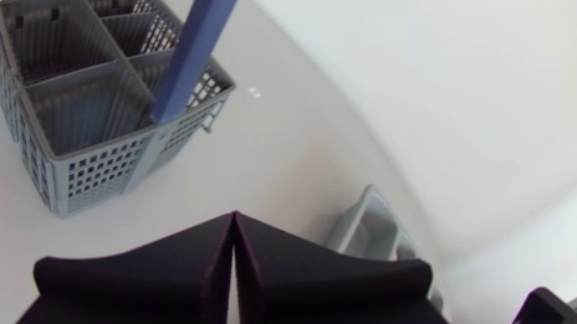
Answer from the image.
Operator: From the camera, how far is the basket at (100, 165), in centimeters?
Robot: About 14.5 centimeters.
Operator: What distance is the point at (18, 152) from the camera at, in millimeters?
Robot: Depth: 162 millimeters.
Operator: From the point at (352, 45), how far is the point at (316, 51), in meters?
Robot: Roughly 0.091 meters in a straight line.
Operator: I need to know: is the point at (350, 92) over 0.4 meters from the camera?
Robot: Yep
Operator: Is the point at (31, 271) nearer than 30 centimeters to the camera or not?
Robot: Yep
